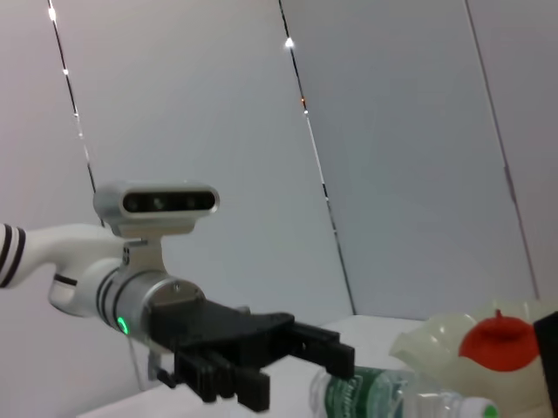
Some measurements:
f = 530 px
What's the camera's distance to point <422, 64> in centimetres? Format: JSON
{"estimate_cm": 74.0}
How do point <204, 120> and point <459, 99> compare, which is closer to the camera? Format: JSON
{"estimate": "point <459, 99>"}
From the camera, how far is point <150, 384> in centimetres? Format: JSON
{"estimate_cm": 86.2}
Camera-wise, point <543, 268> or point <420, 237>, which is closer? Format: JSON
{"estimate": "point <543, 268>"}
